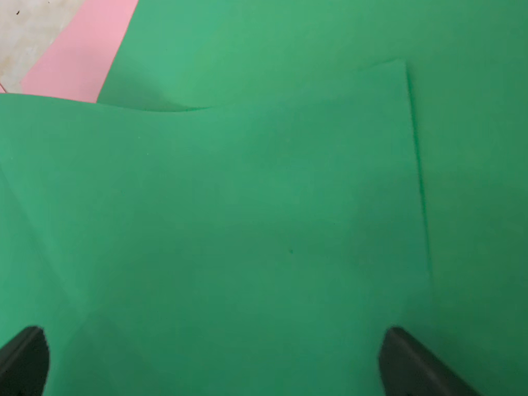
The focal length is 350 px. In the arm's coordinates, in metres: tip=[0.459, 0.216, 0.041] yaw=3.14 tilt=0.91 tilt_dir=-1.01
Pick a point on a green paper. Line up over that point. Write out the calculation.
Green paper: at (206, 246)
Where the gripper would land: (253, 339)
Offset right in the picture ≈ -0.017 m
Offset up in the picture ≈ 0.028 m
Picture right, in the arm's axes = (cos(yaw), sin(yaw)) = (cos(3.14), sin(3.14)) = (-1.000, 0.002)
Picture up, in the arm's axes = (-sin(yaw), cos(yaw)) = (-0.002, -1.000)
Move = offset right · picture right + offset up · picture up = -0.017 · (-1.000, 0.002) + 0.028 · (-0.002, -1.000) = (0.017, -0.028) m
New position = tip + move = (0.459, 0.216) + (0.017, -0.028) = (0.476, 0.188) m
Length of the move = √(0.017² + (-0.028)²) = 0.033 m
Lined up already (within 0.02 m)? 0.033 ≥ 0.02, so no
